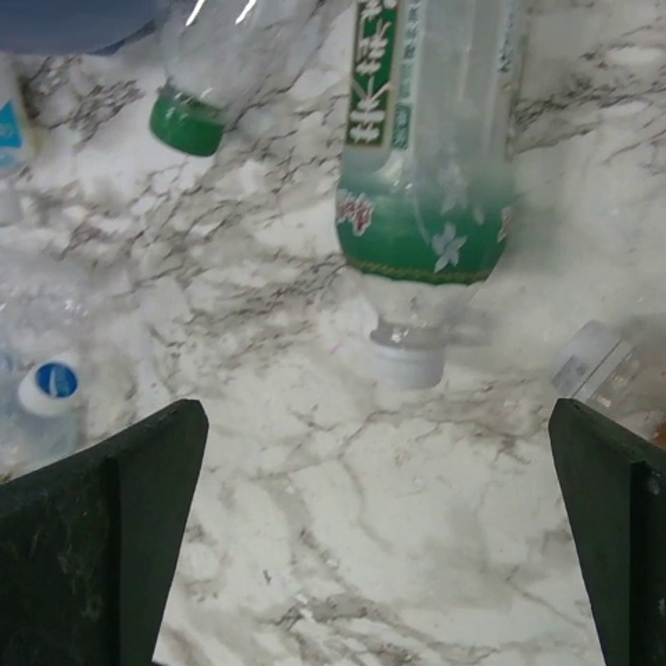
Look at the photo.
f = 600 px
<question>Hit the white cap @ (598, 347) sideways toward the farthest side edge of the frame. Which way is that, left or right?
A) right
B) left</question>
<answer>B</answer>
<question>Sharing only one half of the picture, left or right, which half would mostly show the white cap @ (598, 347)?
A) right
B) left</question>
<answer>A</answer>
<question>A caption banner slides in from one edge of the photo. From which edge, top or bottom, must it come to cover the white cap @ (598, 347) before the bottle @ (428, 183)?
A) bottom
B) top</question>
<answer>A</answer>
